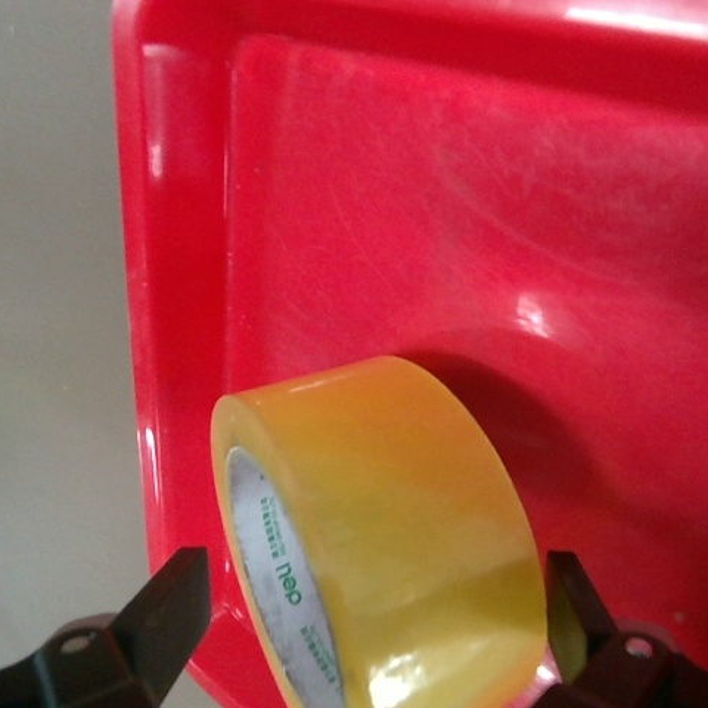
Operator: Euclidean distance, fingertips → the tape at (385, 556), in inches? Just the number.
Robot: 1.9
